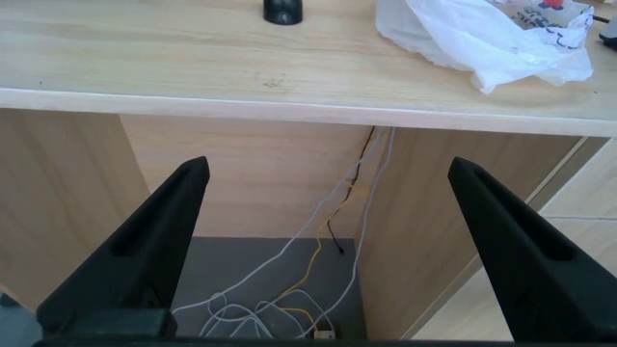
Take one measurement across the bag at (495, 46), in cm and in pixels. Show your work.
Physical size ≈ 20.9 cm
Endpoints: (401, 46), (584, 46)
Size in pixels = 584 - 401 = 183 px
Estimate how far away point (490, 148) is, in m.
0.471
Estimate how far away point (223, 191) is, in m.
1.043
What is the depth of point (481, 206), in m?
0.109
